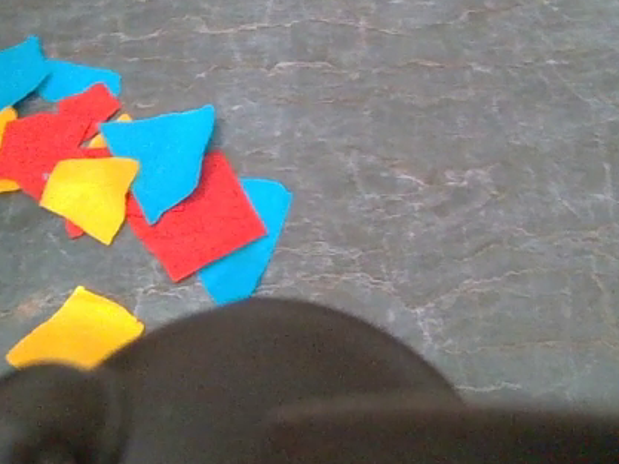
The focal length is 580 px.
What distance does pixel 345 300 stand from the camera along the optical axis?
0.298 metres

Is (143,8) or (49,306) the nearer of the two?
(49,306)

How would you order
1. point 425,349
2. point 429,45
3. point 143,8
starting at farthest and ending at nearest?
point 143,8, point 429,45, point 425,349

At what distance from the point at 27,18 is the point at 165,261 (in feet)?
0.788

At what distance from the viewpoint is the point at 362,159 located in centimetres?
33.3

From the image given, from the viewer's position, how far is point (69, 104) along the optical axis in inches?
14.48

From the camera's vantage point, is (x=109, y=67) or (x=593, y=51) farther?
(x=109, y=67)

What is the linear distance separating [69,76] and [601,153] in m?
0.336

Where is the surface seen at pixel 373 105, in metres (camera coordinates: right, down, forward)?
(0.039, -0.077, 0.349)

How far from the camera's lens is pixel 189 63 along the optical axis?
0.378 metres

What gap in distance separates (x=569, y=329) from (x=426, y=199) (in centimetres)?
9.4

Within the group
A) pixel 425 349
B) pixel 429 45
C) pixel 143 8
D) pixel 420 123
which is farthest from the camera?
pixel 143 8

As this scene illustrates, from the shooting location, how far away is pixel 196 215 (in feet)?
1.059

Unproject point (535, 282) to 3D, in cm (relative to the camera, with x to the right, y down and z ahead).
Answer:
(11.2, 2.5, 29.4)

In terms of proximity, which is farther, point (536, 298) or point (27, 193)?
point (27, 193)

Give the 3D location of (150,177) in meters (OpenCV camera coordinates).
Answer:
(-0.092, -0.032, 0.334)

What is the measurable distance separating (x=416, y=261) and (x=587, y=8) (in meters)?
0.214

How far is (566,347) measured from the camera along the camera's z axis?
27.9cm

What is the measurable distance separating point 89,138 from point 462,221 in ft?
0.753

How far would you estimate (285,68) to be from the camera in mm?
369

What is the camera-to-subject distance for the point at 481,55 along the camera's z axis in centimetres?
36.0

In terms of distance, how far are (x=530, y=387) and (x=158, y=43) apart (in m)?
0.309

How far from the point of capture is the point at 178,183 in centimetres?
32.8
